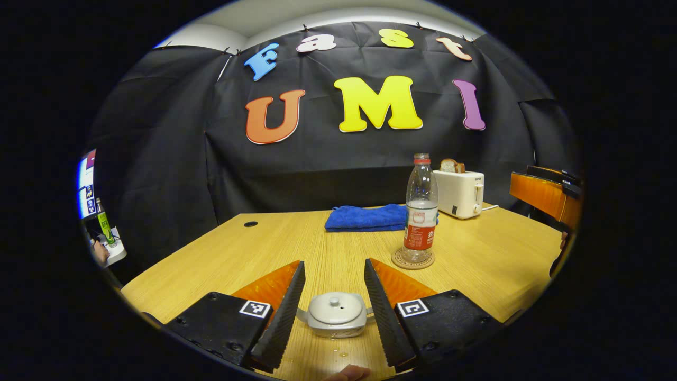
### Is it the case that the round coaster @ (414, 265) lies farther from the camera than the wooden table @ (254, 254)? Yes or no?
No

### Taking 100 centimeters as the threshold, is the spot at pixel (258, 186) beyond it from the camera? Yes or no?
No

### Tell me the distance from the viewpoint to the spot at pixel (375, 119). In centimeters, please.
The camera is 58.7 centimeters from the spot at pixel (375, 119).

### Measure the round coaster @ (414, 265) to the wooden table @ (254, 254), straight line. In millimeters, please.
Estimated: 341 millimeters.

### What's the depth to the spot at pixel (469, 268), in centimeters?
Depth: 20.3 centimeters.

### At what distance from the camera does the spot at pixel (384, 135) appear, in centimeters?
About 59.2 centimeters from the camera.

